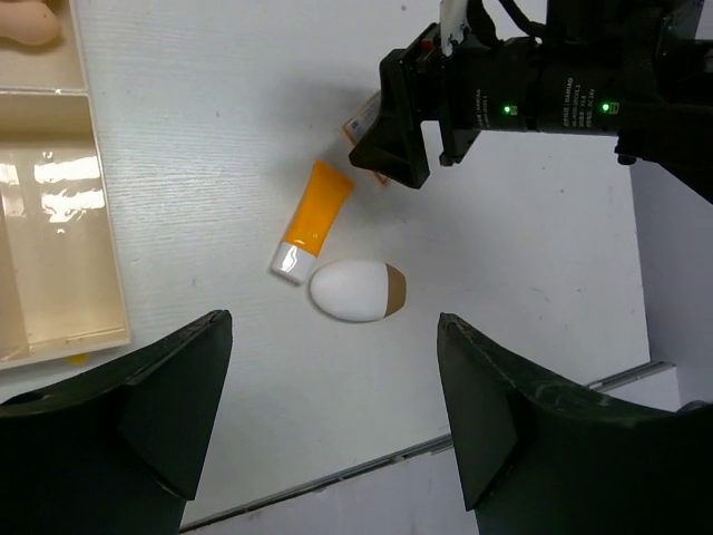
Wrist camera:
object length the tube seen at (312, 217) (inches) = 4.7
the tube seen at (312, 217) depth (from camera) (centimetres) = 40.8
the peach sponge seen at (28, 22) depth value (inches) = 12.0
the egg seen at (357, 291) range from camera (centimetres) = 42.0
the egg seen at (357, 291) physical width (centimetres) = 6.2
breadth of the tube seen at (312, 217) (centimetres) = 3.7
